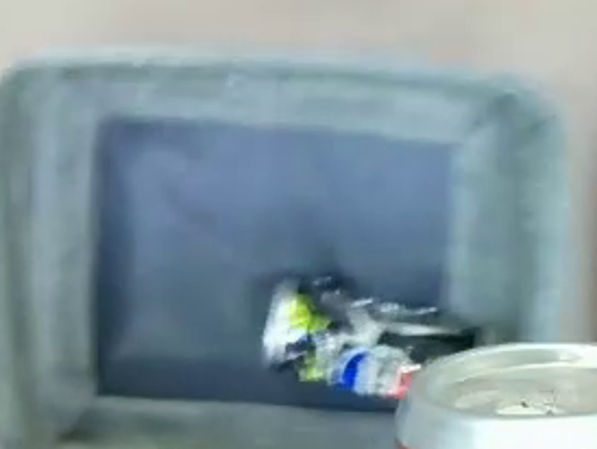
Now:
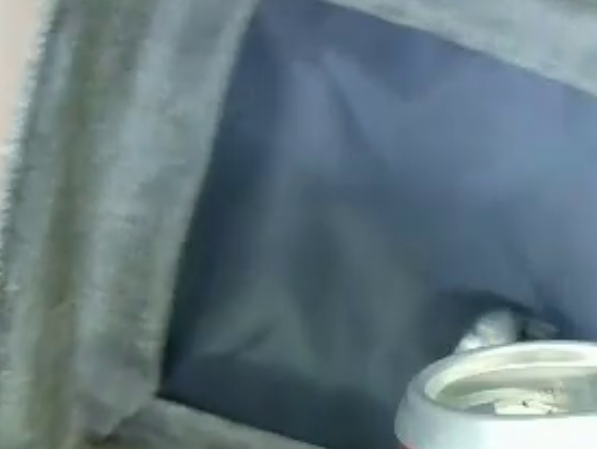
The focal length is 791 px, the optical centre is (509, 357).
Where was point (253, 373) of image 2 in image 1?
[154, 364]
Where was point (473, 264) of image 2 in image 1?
[269, 255]
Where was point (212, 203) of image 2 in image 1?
[102, 261]
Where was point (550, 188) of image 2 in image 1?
[303, 193]
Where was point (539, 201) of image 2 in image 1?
[298, 204]
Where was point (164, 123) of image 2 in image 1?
[60, 219]
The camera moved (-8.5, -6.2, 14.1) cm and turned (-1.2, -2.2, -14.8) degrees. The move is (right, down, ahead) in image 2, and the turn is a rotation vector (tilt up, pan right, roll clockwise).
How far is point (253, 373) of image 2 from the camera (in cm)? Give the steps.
Same point in image 1: (154, 364)
Lens distortion: too large to triangulate
Estimated depth ≈ 29.4 cm
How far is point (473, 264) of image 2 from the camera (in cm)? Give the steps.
Same point in image 1: (269, 255)
Lens distortion: too large to triangulate
Estimated depth ≈ 28.7 cm
